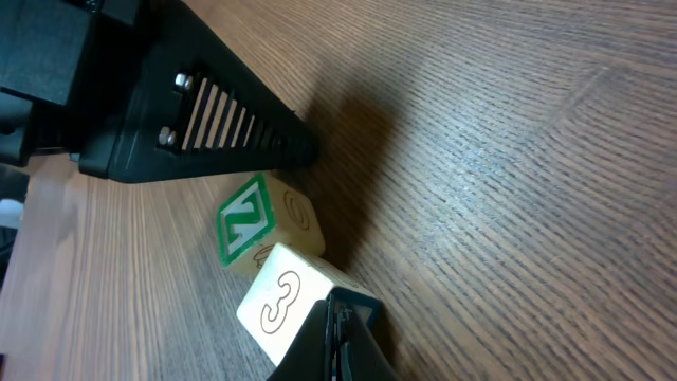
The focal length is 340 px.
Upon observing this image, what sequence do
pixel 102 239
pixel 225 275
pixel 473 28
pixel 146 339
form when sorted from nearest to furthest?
pixel 473 28 < pixel 225 275 < pixel 146 339 < pixel 102 239

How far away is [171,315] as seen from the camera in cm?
18.4

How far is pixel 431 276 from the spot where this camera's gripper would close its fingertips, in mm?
35

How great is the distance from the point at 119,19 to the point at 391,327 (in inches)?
4.88

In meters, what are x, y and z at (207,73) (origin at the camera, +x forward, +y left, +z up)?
(0.129, 0.048, 0.044)

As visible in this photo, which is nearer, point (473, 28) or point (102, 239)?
point (473, 28)

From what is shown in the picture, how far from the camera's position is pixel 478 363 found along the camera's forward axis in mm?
92

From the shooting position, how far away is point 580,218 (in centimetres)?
9.2

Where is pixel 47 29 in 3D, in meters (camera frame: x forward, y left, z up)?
(0.092, 0.078, 0.043)

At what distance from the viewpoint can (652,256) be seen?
0.080m

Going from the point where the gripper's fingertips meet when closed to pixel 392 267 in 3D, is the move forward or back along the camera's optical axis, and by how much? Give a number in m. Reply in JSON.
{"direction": "forward", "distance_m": 0.024}

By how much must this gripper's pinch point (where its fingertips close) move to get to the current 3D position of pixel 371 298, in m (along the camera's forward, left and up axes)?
(0.016, -0.012, 0.000)

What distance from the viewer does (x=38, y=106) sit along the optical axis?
9.4cm

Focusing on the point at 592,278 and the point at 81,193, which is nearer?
the point at 592,278

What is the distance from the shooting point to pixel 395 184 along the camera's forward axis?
13.1 centimetres

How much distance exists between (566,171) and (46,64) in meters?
0.149

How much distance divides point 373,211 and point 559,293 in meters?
0.065

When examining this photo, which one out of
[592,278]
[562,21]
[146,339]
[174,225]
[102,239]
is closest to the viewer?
[592,278]

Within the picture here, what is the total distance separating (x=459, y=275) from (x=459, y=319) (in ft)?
0.041

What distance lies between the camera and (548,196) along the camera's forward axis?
0.098 meters

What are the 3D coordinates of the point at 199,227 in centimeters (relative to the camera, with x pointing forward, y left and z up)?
(20.2, 8.0, -2.2)

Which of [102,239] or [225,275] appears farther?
[102,239]

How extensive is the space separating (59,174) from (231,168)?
0.476m

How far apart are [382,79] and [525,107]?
0.215 feet

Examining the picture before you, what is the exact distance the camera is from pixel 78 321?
0.254 meters

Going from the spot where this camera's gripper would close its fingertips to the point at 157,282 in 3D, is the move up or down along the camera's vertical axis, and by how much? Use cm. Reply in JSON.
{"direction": "down", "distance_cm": 2.1}

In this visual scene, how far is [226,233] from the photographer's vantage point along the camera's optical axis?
0.133 metres
